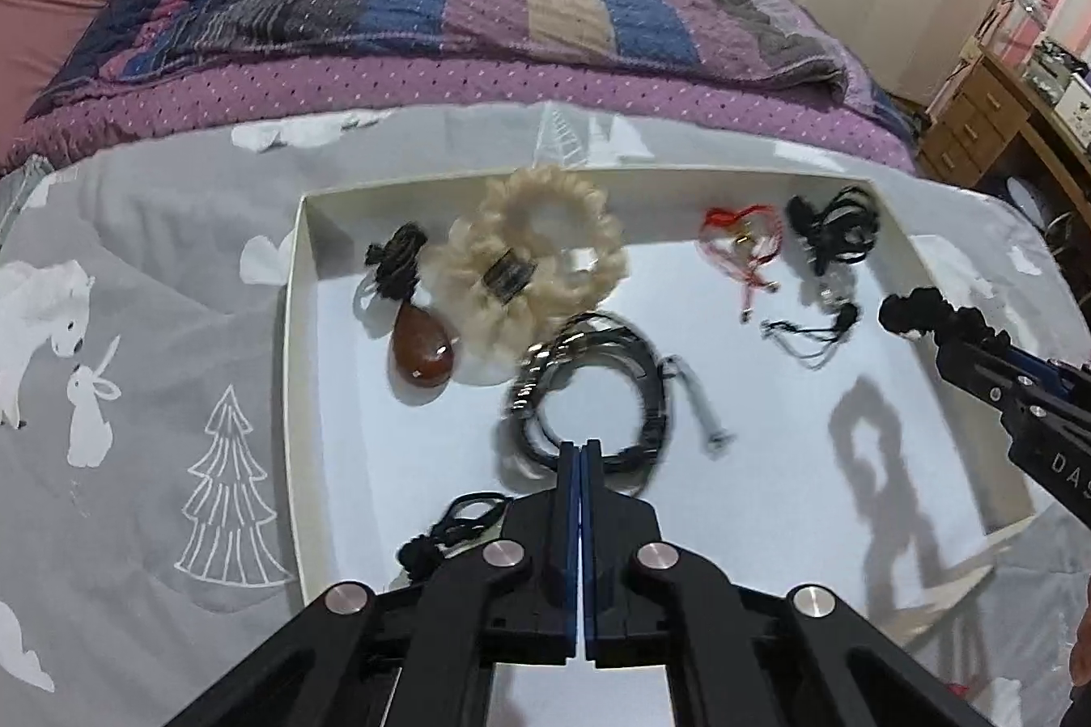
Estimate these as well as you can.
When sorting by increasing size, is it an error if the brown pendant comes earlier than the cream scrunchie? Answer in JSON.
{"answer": "no"}
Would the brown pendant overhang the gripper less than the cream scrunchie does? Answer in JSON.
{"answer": "yes"}
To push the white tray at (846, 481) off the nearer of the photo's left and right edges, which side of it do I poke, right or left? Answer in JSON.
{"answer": "left"}
